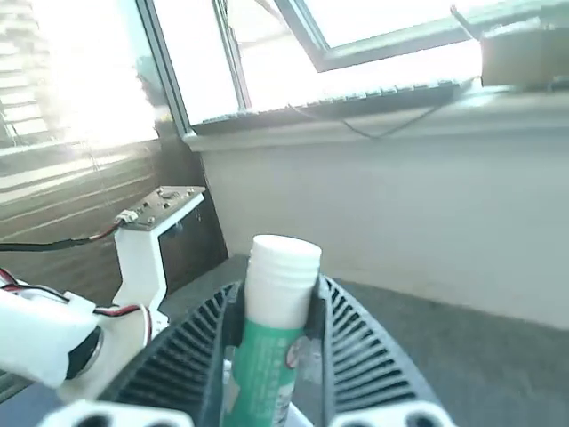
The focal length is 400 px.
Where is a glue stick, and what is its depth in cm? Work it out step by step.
Position in the image: (283, 267)
Endpoints: (243, 329), (301, 341)
Size in pixels = √((301 - 243)² + (341 - 329)²) = 59 px
Real size ≈ 1.8 cm
Depth = focal length · real size / size in pixels = 400 · 1.8 / 59 = 12.2 cm
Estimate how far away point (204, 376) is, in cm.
8.8
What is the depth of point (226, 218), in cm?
85.9
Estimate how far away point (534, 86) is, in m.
0.394
